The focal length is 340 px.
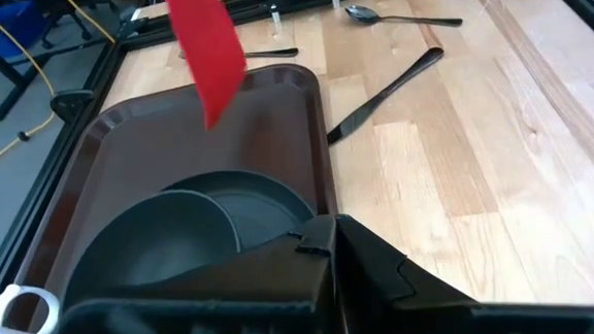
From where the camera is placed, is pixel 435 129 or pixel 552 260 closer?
pixel 552 260

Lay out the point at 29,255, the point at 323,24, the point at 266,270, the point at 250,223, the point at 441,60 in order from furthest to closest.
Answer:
1. the point at 323,24
2. the point at 441,60
3. the point at 29,255
4. the point at 250,223
5. the point at 266,270

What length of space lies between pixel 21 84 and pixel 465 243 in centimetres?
313.5

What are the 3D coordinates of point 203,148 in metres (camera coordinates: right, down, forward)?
(-0.121, -0.023, 0.429)

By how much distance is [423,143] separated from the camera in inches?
14.34

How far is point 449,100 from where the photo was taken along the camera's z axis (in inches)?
15.50

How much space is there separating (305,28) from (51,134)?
6.890 feet

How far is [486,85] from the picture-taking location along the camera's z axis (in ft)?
1.297

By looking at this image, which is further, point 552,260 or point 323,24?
point 323,24

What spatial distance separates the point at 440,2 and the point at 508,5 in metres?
0.091

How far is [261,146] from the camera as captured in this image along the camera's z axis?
411 mm

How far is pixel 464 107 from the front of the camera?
0.382 meters

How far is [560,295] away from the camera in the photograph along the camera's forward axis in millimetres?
254

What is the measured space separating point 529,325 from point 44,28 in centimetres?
379.0

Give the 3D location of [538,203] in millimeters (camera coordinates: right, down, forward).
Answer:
(216, 33, 299)

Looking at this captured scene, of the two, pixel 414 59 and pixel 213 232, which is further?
pixel 414 59

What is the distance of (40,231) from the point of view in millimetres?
383

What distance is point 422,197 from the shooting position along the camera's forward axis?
0.326 meters

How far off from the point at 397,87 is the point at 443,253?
0.724 ft

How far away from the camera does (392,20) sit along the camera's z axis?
0.512 metres

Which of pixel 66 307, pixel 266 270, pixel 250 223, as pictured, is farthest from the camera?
pixel 250 223

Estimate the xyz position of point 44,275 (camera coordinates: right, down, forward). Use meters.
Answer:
(-0.280, 0.121, 0.359)

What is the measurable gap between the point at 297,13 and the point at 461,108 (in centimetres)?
33.8
